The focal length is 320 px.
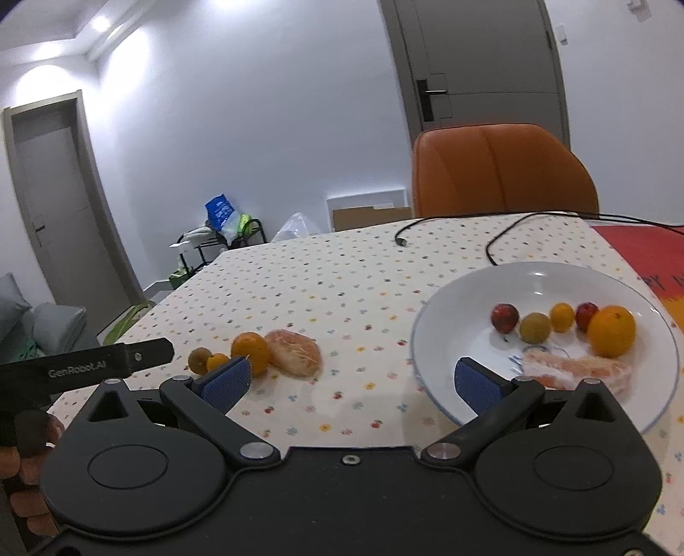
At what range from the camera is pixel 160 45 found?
59.12 inches

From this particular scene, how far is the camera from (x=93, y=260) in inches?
82.04

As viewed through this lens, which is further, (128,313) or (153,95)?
(128,313)

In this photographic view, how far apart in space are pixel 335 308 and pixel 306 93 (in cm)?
162.9

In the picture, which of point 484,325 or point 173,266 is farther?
point 173,266

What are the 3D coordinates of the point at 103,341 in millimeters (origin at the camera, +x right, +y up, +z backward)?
(-2086, -489, -2051)

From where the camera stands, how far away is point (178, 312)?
43.4cm

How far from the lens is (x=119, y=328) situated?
83.02 inches

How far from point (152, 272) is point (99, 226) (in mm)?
681

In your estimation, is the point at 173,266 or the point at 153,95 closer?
the point at 153,95

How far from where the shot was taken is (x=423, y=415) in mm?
203

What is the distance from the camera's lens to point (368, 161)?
1.67 meters

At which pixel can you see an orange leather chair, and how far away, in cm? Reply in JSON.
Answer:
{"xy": [499, 171], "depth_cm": 64.4}

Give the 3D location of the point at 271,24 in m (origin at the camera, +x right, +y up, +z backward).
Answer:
(-0.468, 1.507, -1.359)

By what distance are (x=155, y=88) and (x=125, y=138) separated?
1.776 feet

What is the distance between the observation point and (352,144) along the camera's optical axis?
1644 millimetres

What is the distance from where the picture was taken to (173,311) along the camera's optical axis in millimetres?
438

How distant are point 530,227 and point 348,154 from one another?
55.86 inches
